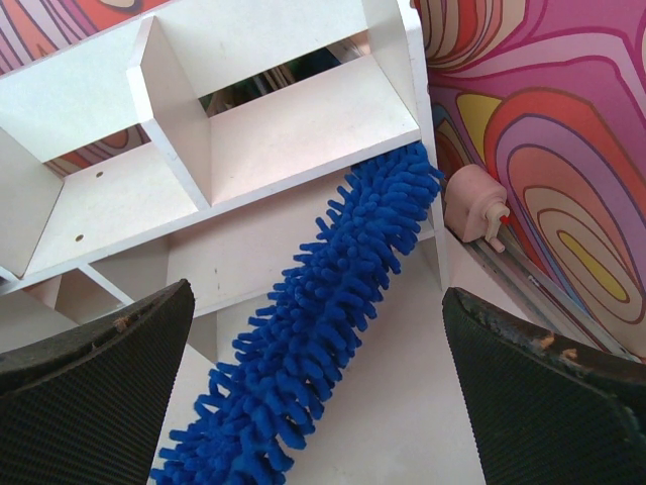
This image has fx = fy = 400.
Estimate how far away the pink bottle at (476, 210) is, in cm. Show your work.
Real size ~ 9.5 cm
Opposite edges: (472, 241), (482, 169)
Apparent size = sqrt((482 - 472)**2 + (241 - 169)**2) = 73 px
Distance = focal length * real size / apparent size = 400 * 9.5 / 73 = 52.1 cm
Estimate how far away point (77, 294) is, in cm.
68.9
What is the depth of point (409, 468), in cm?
39.2
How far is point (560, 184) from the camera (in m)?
0.40
